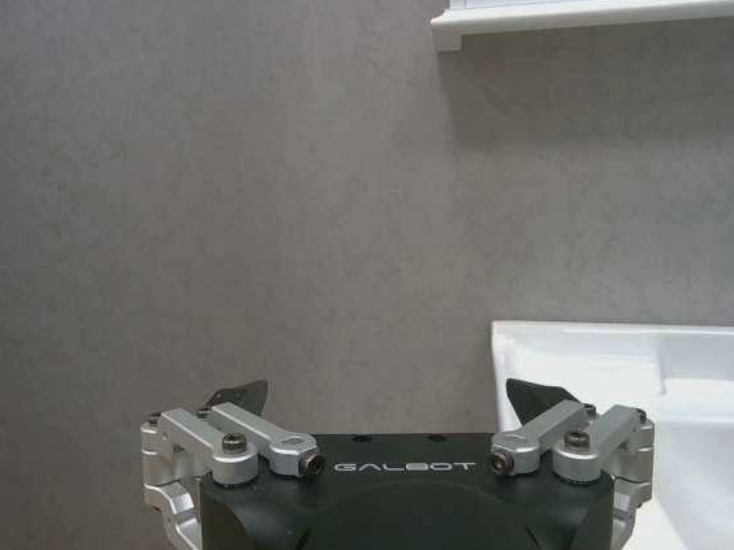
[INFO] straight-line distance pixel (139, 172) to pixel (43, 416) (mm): 148
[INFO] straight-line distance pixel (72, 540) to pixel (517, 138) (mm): 313
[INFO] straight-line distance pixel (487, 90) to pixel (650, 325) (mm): 112
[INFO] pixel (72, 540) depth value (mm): 282
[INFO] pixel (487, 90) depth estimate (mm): 195
